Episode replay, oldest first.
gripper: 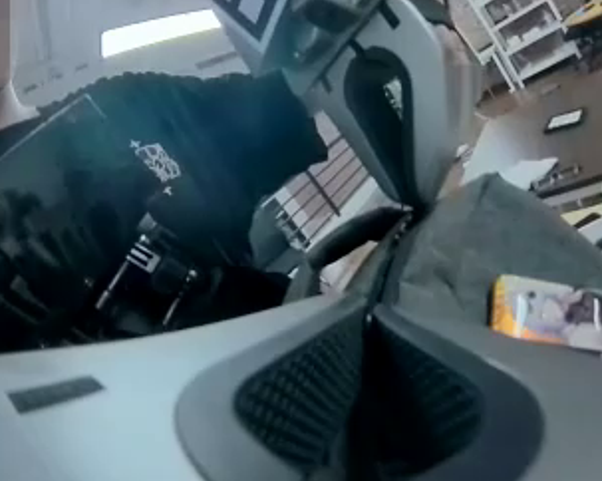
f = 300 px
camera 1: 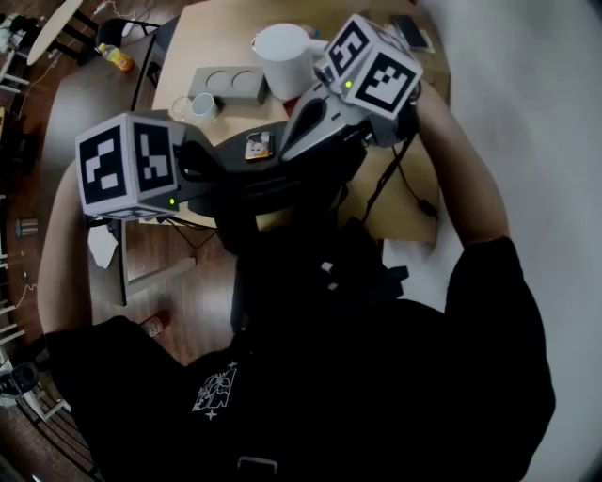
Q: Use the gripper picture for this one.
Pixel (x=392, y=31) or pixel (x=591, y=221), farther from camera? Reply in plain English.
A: Farther: pixel (x=591, y=221)
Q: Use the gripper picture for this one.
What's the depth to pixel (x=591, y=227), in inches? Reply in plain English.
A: Pixel (x=591, y=227) sits about 14.6 inches away.
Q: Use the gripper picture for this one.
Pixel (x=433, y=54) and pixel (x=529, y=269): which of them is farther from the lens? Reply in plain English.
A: Pixel (x=529, y=269) is the more distant one.
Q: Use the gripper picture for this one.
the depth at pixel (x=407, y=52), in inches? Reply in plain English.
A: It's roughly 4.6 inches from the lens.
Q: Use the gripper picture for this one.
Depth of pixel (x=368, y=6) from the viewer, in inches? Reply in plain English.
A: The camera is 4.6 inches from pixel (x=368, y=6).
